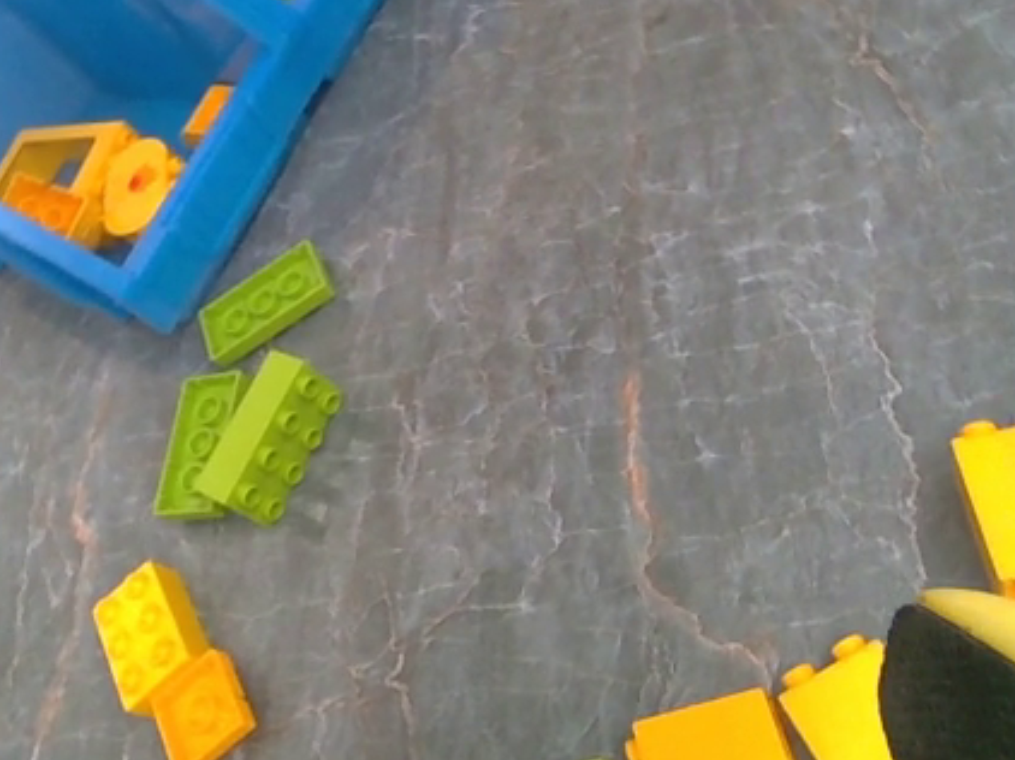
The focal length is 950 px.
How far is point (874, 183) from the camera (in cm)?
33.6
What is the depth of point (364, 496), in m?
0.370
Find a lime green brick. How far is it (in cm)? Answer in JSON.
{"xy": [289, 289], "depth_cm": 43.6}
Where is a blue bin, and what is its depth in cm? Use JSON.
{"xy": [145, 15], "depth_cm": 48.9}
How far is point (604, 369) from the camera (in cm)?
34.9
